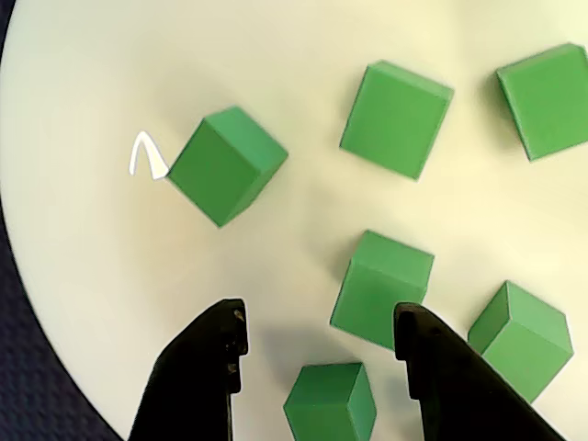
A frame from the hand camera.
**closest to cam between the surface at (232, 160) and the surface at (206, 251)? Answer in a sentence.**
The surface at (232, 160) is closer to the camera.

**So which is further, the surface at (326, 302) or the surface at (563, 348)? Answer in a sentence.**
The surface at (326, 302) is more distant.

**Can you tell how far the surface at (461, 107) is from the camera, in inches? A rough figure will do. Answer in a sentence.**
It's 5 in away.

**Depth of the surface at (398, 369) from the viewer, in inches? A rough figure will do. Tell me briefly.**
Close to 6 in.

